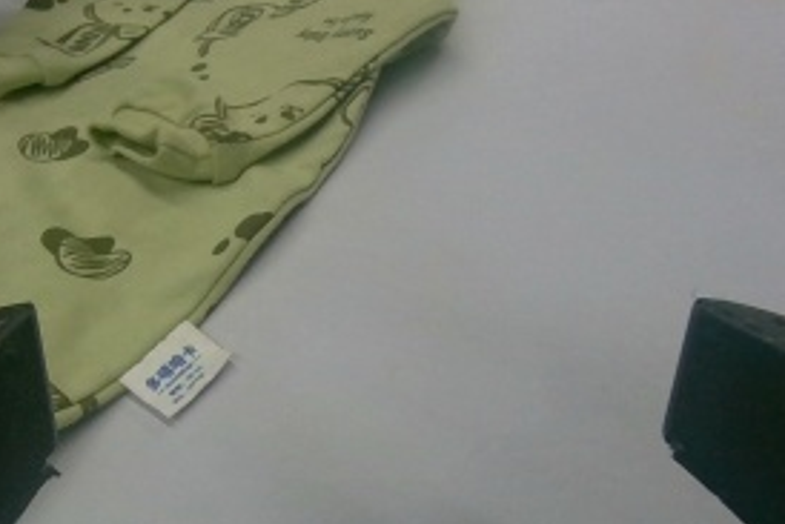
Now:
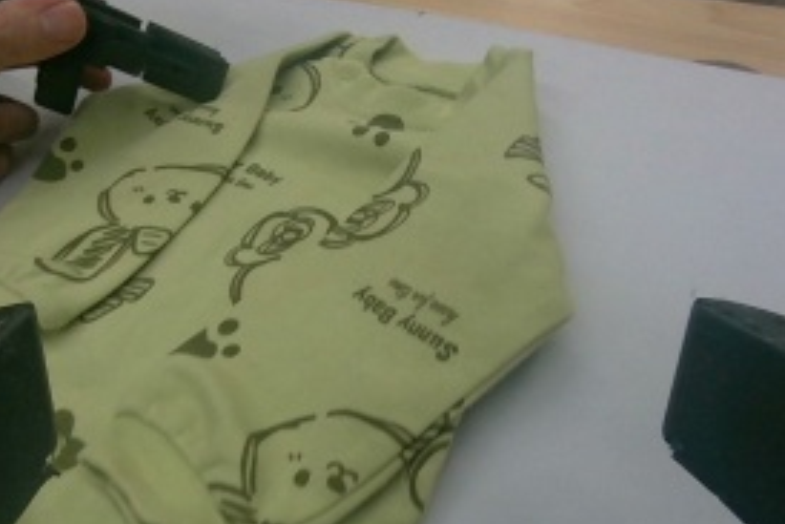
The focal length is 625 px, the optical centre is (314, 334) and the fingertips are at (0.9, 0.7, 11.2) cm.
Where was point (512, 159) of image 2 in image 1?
out of view
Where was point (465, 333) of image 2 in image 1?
[378, 22]
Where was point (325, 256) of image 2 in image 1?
[273, 22]
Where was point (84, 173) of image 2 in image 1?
[69, 3]
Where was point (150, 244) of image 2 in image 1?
[131, 33]
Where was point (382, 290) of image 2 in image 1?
[317, 27]
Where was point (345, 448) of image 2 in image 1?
[293, 99]
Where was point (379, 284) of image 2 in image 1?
[315, 25]
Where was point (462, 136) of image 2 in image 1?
out of view
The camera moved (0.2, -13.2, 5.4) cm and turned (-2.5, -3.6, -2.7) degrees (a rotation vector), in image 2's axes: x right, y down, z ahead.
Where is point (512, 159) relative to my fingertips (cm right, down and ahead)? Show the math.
Match in image 1: out of view, so can't triangulate
Depth by eye ≈ 22.0 cm
Right of the camera = (x - centre x) * depth / focal length = (512 - 314) * 22.0 / 625 = 7.0 cm
Down from the camera = (y - centre y) * depth / focal length = (159 - 334) * 22.0 / 625 = -6.2 cm
From the fingertips = (right, down, depth) - fingertips = (7.0, -6.2, 22.0) - (0.9, 0.7, 11.2) = (6.1, -6.9, 10.8) cm
Would closing now pinch that exact spot? no
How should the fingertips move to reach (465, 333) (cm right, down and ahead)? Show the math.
Match in image 1: (378, 22)
Lens distortion: small
With the camera's turn undone = (378, 22) rotated by (2.5, 3.6, 2.7) degrees = (436, -12)
Parallax in y = -12 - 333 = -345 px
Pixels from centre = -12 - 334 = -346 px
Depth = (focal length * move down - pixels from centre * move ahead) / parallax = (625 * (-13.2) - (-346) * 5.4) / (-345) = (-8250 - (-1868.4)) / (-345) = -6381.6 / (-345) = 18.5 cm
Right of the camera = (x - centre x) * depth / focal length = (465 - 314) * 18.5 / 625 = 4.5 cm
Down from the camera = (y - centre y) * depth / focal length = (333 - 334) * 18.5 / 625 = 0.0 cm
From the fingertips = (right, down, depth) - fingertips = (4.5, 0.0, 18.5) - (0.9, 0.7, 11.2) = (3.6, -0.7, 7.3) cm
Would closing now pinch that exact spot? no
